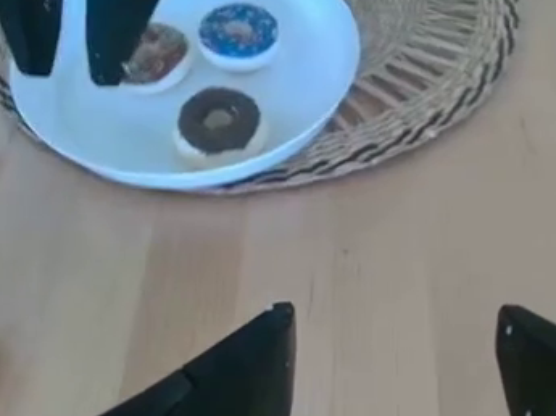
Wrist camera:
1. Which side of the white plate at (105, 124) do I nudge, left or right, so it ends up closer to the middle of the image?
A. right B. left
B
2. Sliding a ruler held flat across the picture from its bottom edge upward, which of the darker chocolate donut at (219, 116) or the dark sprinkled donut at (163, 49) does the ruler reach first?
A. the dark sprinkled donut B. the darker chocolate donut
B
